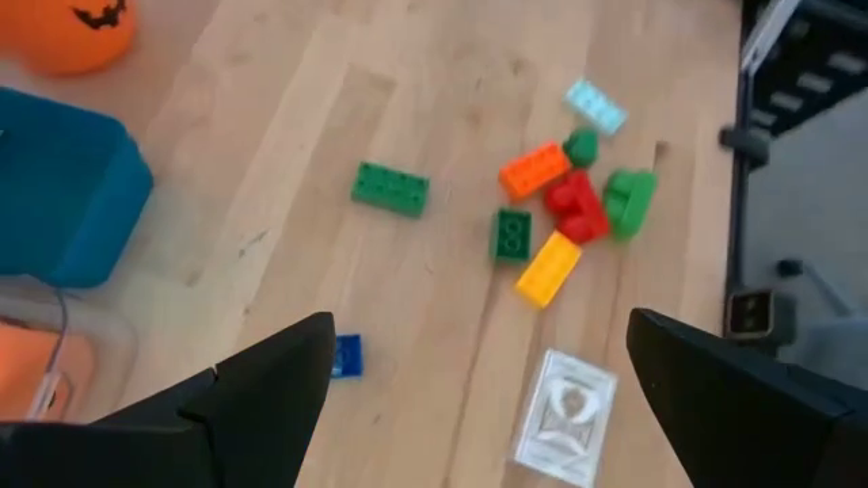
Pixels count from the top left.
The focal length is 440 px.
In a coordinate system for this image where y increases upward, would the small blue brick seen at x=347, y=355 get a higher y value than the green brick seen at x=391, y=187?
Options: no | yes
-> no
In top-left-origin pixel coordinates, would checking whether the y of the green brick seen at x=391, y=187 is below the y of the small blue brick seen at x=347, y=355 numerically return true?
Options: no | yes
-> yes
